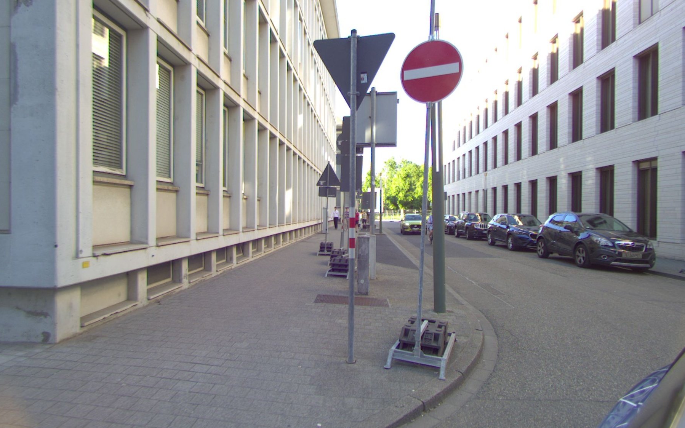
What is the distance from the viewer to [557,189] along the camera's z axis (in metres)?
22.6

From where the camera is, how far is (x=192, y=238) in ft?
21.7

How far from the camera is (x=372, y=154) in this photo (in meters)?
8.97

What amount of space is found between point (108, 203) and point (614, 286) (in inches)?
361

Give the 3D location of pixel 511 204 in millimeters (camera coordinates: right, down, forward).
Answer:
(12433, -689, 28347)

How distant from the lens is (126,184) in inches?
203

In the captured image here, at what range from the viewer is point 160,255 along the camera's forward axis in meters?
5.55

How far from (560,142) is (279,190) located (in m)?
16.3

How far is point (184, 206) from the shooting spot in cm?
657

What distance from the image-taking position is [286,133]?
14500 mm

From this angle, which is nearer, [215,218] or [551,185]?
[215,218]

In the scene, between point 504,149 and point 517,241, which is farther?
point 504,149

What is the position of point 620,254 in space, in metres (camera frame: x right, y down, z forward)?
(7.55, 1.07, 10.60)

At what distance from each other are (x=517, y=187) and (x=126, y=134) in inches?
1072

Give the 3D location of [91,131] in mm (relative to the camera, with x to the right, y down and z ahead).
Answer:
(-2803, -883, 4109)

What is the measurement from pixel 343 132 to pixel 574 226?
7.91 metres

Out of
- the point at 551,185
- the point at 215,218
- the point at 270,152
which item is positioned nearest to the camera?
the point at 215,218

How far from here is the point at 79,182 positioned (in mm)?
3970

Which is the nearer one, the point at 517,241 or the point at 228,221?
the point at 228,221

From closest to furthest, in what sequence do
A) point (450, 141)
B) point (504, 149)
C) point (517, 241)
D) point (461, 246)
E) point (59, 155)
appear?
1. point (59, 155)
2. point (517, 241)
3. point (461, 246)
4. point (504, 149)
5. point (450, 141)

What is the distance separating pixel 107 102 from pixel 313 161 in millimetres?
17319

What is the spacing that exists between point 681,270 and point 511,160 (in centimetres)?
1893

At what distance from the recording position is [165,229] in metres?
6.16
